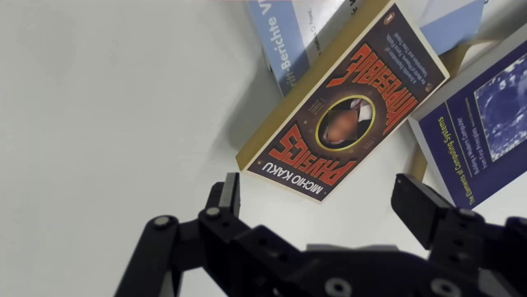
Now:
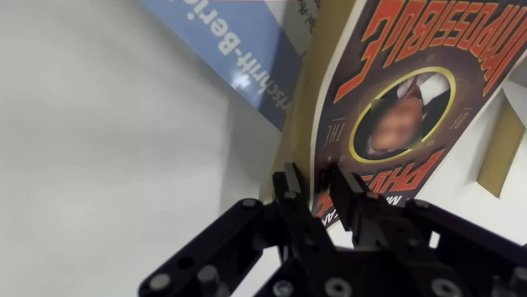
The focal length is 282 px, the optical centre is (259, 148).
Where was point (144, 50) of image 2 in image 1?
[242, 60]
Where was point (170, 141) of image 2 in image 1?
[233, 111]
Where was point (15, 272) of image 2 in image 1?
[110, 172]
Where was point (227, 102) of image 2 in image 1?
[269, 97]
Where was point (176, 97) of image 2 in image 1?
[246, 87]
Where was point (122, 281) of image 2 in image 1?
[162, 206]
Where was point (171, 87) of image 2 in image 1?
[246, 81]
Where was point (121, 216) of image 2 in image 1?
[187, 152]
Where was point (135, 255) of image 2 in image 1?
[180, 186]
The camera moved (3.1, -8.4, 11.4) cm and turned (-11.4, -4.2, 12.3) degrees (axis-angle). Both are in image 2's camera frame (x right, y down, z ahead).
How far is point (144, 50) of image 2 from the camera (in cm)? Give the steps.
Match in image 1: (242, 60)
Lens distortion: small
Corrected for the turn = (242, 60) rotated by (11.4, 4.2, -12.3) degrees = (236, -2)
Parallax in x = 236 − 144 = 92 px
Pixels from centre = 236 − 259 = -23 px
Depth = (focal length × move right − pixels from centre × move ahead) ÷ parallax = (282 × 3.1 − (-23) × 11.4) ÷ 92 = (874.2 − (-262.2)) ÷ 92 = 1136.4 ÷ 92 = 12.4 cm
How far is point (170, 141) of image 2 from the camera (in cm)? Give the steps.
Match in image 1: (233, 111)
Lens distortion: small
Corrected for the turn = (233, 111) rotated by (11.4, 4.2, -12.3) degrees = (239, 57)
Parallax in y = 57 − 141 = -84 px
Pixels from centre = 57 − 148 = -91 px
Depth = (focal length × move down − pixels from centre × move ahead) ÷ parallax = (282 × (-8.4) − (-91) × 11.4) ÷ (-84) = (-2368.8 − (-1037.4)) ÷ (-84) = -1331.4 ÷ (-84) = 15.9 cm
